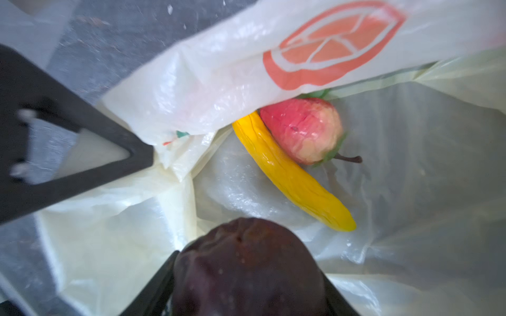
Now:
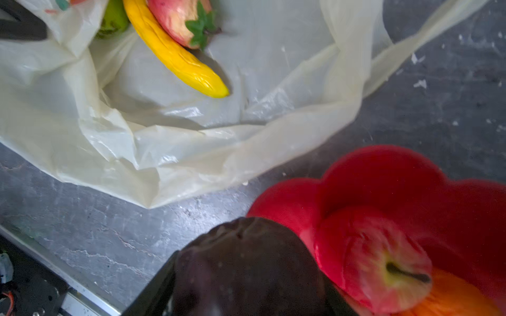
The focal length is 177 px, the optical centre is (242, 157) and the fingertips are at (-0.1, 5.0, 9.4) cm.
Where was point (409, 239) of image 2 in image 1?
out of view
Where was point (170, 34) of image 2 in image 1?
[292, 155]
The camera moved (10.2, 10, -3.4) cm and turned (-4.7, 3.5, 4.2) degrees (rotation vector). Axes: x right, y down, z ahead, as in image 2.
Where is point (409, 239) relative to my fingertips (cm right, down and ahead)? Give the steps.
In image 1: out of view, so can't triangulate
Estimated depth ≈ 11.7 cm
Right of the camera ≈ 11.1 cm
Down from the camera ≈ 5.0 cm
Offset = (right, down, depth) - fingertips = (11.1, 5.0, 11.7) - (-0.1, 5.0, 9.4) = (11.2, 0.0, 2.3) cm
If I closed now, would that point be between the fingertips? no
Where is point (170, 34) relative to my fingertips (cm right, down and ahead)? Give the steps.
In image 1: (292, 155)
Lens distortion: small
Corrected for the turn = (292, 155) rotated by (4.7, -3.5, -4.2) degrees = (280, 137)
Parallax in x = 280 - 170 = 110 px
Pixels from centre = 280 - 242 = 38 px
Depth = (focal length * move right - pixels from centre * move ahead) / parallax = (177 * 10.2 - 38 * (-3.4)) / 110 = (1805.4 - (-129.2)) / 110 = 1934.6 / 110 = 17.6 cm
Right of the camera ≈ -7.1 cm
Down from the camera ≈ -11.5 cm
Offset = (right, down, depth) - fingertips = (-7.1, -11.5, 17.6) - (-0.1, 5.0, 9.4) = (-7.0, -16.5, 8.2) cm
If I closed now, would that point be between the fingertips? no
